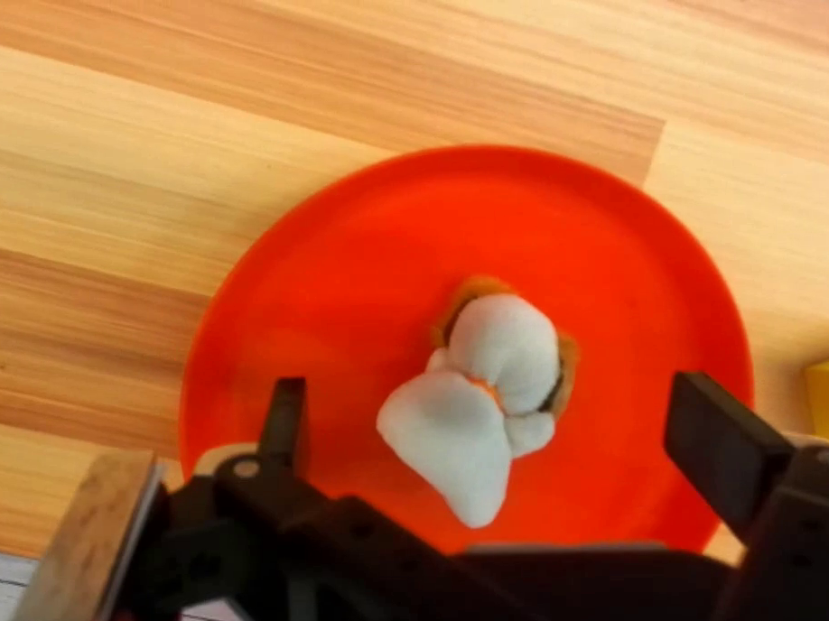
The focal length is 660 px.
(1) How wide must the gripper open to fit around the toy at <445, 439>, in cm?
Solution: ~5.9 centimeters
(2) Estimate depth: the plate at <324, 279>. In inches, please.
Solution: ~8.5 inches
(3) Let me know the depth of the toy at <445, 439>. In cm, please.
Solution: ~18.9 centimeters
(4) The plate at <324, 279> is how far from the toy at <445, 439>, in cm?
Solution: ~6.6 centimeters
